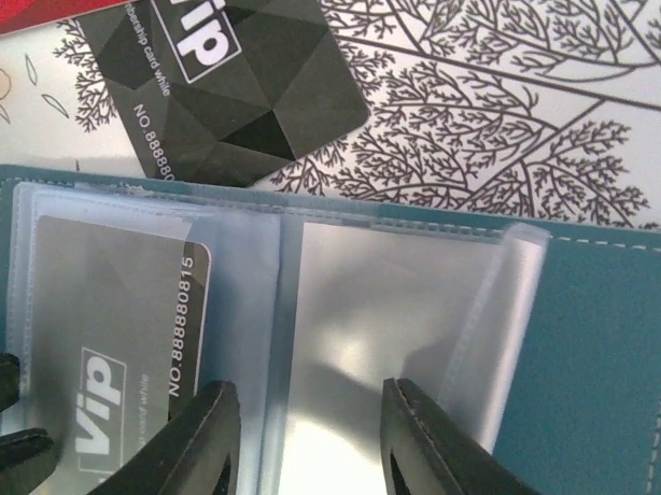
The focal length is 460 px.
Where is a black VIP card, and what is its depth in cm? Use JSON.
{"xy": [236, 94], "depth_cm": 10.4}
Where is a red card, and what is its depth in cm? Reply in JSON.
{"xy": [8, 4], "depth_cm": 11.8}
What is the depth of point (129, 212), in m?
0.10
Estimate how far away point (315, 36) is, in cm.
9.8
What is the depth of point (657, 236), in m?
0.08
